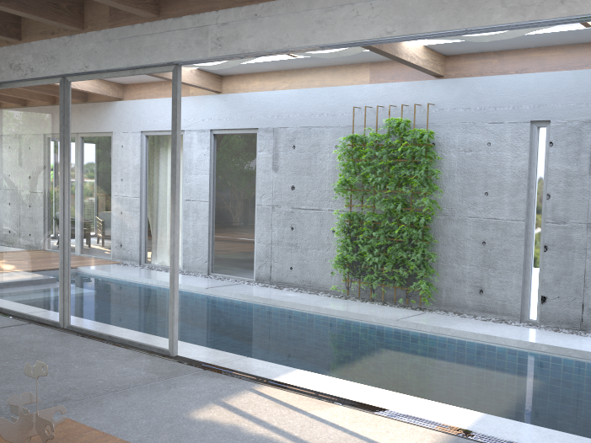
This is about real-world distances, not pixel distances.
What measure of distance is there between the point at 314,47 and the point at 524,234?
14.8 feet

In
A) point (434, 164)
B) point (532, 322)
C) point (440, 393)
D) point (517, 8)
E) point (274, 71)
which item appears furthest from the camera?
point (274, 71)

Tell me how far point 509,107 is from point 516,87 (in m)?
0.25

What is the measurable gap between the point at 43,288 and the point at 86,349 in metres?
1.51

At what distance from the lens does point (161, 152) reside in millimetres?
7117

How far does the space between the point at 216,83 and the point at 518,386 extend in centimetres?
775

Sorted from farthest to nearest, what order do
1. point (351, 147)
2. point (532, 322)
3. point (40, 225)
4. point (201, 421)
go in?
point (351, 147)
point (532, 322)
point (40, 225)
point (201, 421)

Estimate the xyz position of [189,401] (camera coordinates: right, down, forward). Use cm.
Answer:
(-81, 138, 571)

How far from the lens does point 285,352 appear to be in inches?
301

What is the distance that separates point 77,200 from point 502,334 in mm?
4928

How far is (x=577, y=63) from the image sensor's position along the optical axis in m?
8.72

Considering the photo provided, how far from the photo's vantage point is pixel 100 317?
783cm

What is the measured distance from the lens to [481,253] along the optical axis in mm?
9478

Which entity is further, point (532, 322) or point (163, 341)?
point (532, 322)

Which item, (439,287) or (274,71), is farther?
(274,71)

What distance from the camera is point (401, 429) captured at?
5.17 m

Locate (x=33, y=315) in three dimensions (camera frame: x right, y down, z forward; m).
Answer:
(-3.02, 1.08, 8.68)

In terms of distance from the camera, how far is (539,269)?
9.01m

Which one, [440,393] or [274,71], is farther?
[274,71]

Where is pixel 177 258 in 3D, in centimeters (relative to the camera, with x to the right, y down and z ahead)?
(-111, 35, 705)

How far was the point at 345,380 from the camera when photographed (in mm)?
6629

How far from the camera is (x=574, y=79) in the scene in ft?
28.4

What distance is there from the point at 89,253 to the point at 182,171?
541 cm
